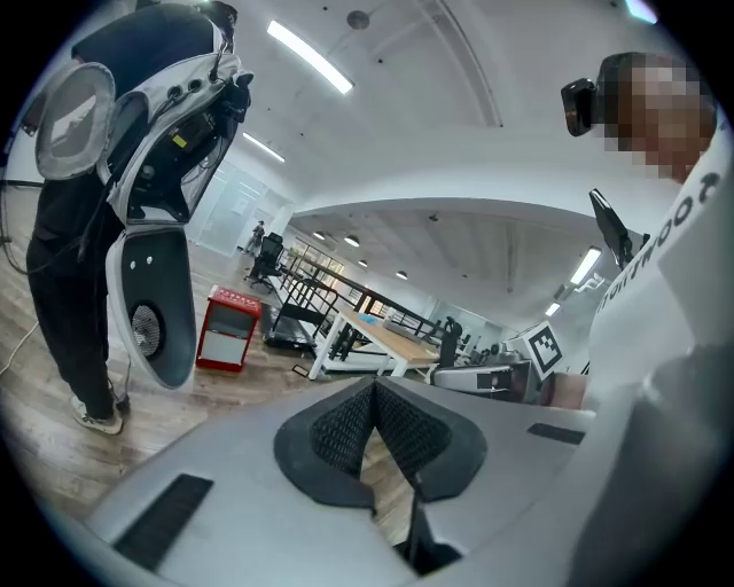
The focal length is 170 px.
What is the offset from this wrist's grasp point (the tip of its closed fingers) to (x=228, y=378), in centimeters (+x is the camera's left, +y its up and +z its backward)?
(100.7, -56.6, -83.5)

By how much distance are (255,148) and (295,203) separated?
2102 millimetres

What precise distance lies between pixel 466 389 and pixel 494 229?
14.276 ft

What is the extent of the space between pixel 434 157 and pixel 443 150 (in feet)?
0.53

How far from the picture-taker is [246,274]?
3.59 meters

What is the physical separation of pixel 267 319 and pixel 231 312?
92.3cm

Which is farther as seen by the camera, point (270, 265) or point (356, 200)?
point (270, 265)

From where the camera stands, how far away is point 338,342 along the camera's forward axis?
1.93 metres

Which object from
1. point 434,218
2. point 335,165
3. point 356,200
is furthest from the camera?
point 335,165

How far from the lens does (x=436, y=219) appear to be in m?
3.25

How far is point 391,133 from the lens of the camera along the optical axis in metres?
2.59

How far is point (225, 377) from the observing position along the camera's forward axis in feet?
3.05

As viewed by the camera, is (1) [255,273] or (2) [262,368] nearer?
(2) [262,368]

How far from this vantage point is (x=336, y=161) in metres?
3.97

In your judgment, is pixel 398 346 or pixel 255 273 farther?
pixel 255 273

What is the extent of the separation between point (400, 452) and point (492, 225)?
4.35m

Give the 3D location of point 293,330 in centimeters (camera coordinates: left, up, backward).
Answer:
(89.3, -45.6, -186.8)

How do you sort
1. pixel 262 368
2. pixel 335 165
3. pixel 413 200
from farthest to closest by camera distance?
pixel 335 165 > pixel 413 200 > pixel 262 368

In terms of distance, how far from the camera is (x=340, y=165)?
4018mm

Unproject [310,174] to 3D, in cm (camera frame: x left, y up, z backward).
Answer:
(188.7, 361.5, -465.3)

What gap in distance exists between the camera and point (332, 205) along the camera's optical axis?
3.28 meters

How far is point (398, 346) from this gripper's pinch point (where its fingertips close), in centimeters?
115.1

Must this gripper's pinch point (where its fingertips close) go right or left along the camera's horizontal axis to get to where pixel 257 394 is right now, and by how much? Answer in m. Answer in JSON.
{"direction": "left", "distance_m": 0.803}

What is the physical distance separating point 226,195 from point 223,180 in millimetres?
441

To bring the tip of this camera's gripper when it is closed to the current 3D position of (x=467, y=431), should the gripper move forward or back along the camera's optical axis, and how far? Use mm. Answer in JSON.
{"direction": "back", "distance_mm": 57}

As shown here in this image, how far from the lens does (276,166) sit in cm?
421.6

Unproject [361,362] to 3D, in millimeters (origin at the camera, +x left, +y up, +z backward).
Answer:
(123, -956, -2210)
